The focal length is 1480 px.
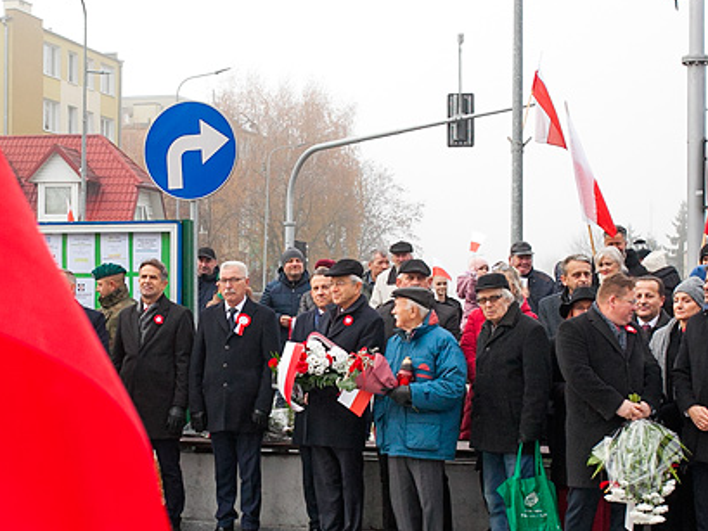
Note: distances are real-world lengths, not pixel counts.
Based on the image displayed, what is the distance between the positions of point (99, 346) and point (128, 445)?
0.24 m

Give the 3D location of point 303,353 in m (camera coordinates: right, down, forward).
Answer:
(-0.39, 0.68, 11.46)

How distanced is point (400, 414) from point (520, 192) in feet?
39.9

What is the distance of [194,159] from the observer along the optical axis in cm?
1092

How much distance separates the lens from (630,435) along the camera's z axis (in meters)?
10.3

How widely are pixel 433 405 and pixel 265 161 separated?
2319 inches

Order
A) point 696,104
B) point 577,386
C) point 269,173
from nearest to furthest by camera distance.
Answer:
point 577,386 < point 696,104 < point 269,173

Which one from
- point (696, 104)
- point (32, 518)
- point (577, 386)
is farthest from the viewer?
point (696, 104)

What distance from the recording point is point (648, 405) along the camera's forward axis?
10495 millimetres

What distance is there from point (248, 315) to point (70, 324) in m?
9.52

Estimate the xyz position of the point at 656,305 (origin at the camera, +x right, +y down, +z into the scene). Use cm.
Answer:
(223, 30, 1117)

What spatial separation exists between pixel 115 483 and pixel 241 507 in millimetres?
9825

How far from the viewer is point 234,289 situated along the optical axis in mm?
12357

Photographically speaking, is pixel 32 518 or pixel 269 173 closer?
pixel 32 518

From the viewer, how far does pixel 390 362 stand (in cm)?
1122

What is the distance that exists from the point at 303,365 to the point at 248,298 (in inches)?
47.4

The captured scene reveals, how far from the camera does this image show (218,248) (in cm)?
7237

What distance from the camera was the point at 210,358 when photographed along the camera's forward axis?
12277 millimetres

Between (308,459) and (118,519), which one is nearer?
(118,519)

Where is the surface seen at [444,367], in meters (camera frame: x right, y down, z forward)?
(0.66, 0.75, 10.99)

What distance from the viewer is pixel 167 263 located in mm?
13174

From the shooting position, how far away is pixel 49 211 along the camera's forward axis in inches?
2466

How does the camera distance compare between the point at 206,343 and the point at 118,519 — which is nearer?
the point at 118,519
